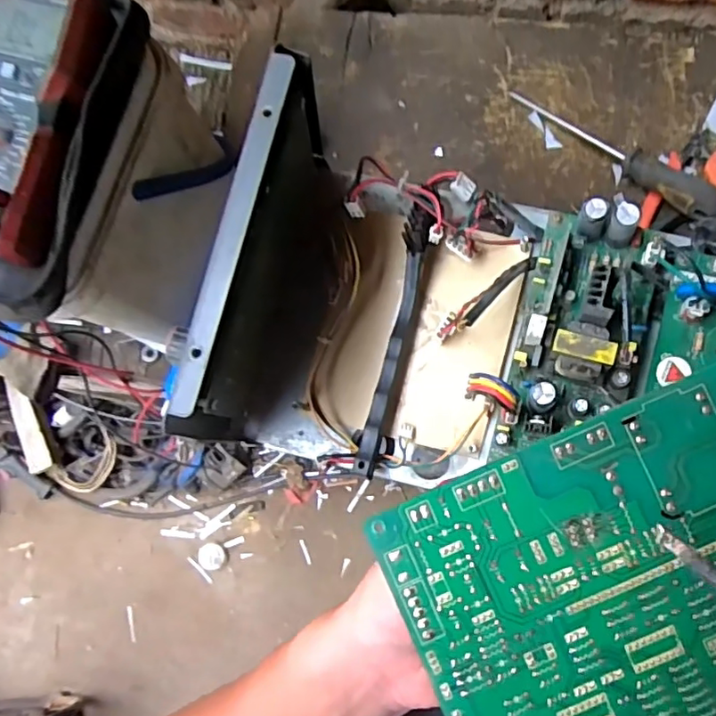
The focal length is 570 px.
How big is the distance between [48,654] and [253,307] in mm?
1555

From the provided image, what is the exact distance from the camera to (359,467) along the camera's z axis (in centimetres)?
34.2

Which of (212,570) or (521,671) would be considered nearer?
(521,671)

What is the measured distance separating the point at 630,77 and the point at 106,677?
156.1 cm

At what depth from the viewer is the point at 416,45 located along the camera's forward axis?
0.611 metres

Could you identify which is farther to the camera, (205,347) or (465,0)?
(465,0)

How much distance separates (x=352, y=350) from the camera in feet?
1.247

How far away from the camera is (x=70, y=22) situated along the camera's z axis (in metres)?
0.386

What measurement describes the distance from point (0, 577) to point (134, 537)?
35.5 centimetres

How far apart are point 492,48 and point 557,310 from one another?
0.377 m

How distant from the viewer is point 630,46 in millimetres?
566

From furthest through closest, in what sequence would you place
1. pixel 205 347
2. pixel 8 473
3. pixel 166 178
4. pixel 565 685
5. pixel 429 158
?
1. pixel 8 473
2. pixel 429 158
3. pixel 166 178
4. pixel 205 347
5. pixel 565 685

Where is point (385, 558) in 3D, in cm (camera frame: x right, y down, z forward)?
(0.9, 6.6, 18.2)

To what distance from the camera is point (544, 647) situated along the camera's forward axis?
0.564 ft

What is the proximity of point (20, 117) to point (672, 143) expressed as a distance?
51.7cm

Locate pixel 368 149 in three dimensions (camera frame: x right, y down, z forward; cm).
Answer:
(1.6, -20.2, 60.7)

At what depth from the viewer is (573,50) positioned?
57.6 centimetres

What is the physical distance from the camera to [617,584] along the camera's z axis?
0.570 feet

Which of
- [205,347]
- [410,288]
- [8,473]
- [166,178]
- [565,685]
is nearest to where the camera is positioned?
[565,685]

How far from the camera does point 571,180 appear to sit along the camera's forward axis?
1.823ft

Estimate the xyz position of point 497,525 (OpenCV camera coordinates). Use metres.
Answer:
(0.047, 0.056, 0.180)

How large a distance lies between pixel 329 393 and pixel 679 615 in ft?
0.809
